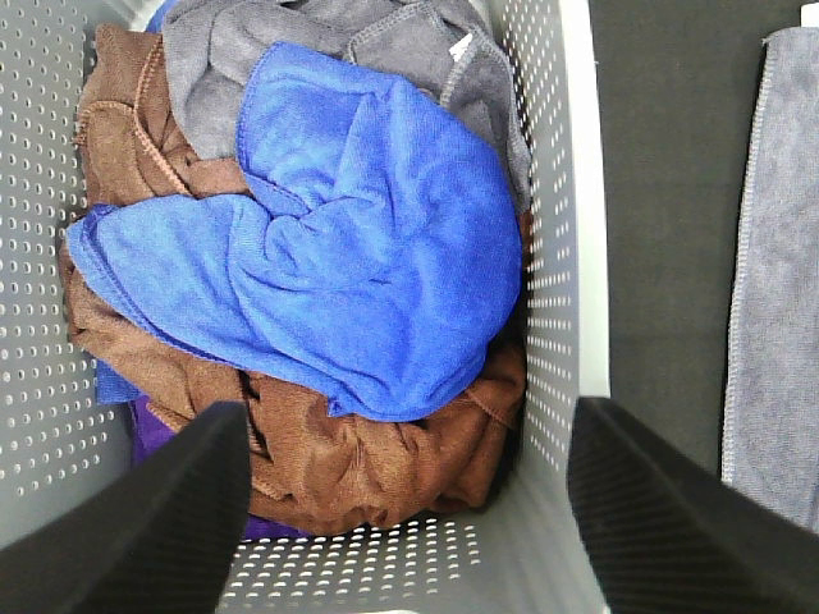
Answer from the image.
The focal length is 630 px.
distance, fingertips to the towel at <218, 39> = 28.0 cm
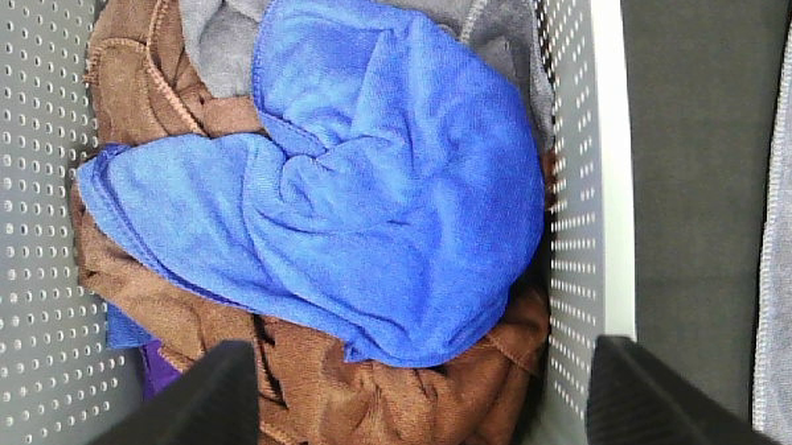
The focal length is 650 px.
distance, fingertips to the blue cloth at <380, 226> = 22.1 cm
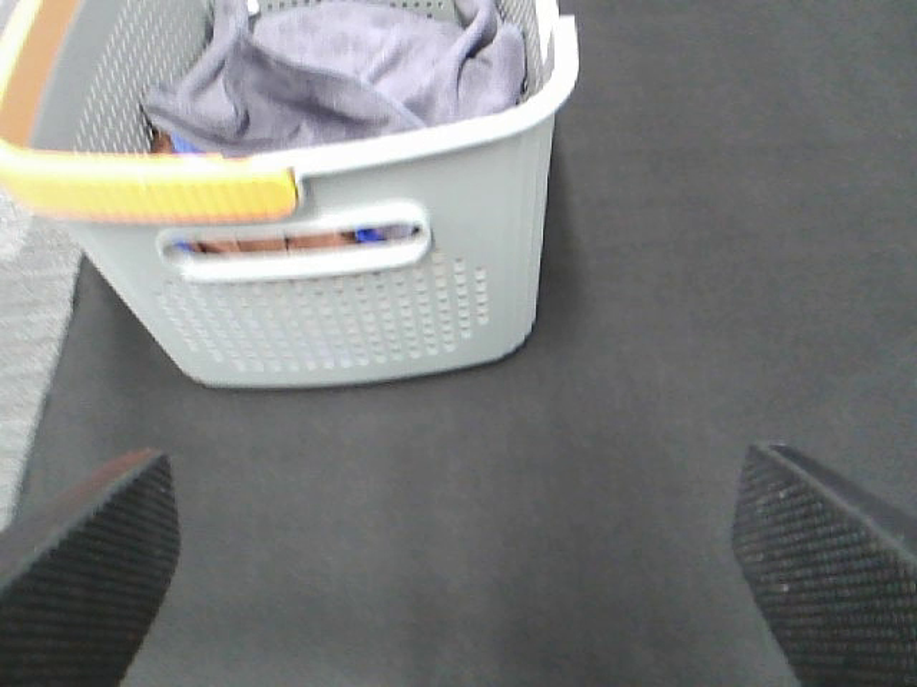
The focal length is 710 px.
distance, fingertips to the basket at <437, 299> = 25.0 cm
